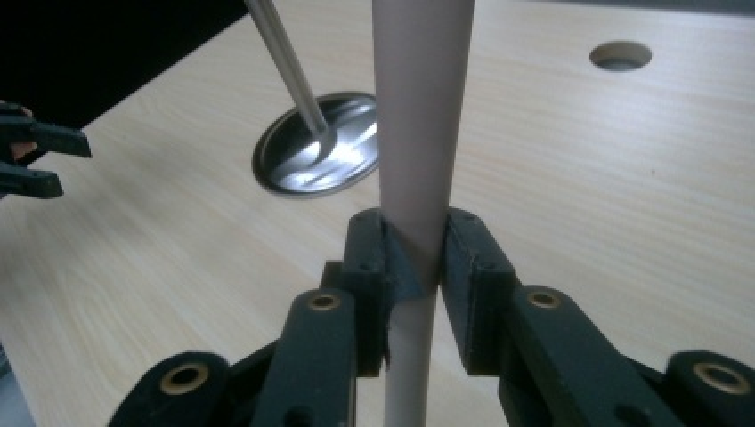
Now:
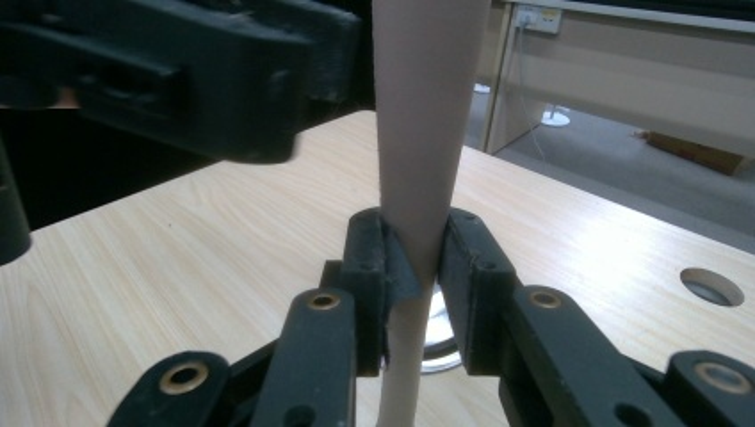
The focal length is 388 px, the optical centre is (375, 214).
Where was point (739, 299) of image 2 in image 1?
[648, 58]
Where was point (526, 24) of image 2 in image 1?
out of view
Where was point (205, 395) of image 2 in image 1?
on the gripper
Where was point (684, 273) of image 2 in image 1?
[596, 52]
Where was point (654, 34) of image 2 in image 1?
out of view
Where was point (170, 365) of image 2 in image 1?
on the gripper
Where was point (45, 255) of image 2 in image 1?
hidden
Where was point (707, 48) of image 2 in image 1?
out of view
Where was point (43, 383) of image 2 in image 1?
[51, 266]
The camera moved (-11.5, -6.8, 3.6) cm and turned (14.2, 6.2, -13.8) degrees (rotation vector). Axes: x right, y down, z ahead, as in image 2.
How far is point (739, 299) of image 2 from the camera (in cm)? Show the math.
In image 1: (648, 58)
Lens distortion: small
With the camera's turn undone = (648, 58) rotated by (-14.2, -6.2, 13.8) degrees = (594, 223)
Parallax in x = 594 − 739 = -145 px
Pixels from centre = 594 − 375 = 219 px
Depth = (focal length × move right − pixels from centre × move ahead) / parallax = (388 × (-11.5) − 219 × 3.6) / (-145) = (-4462 − 788.4) / (-145) = -5250.4 / (-145) = 36.2 cm
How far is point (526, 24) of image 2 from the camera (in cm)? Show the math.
In image 1: out of view, so can't triangulate
Depth ≈ 153.8 cm
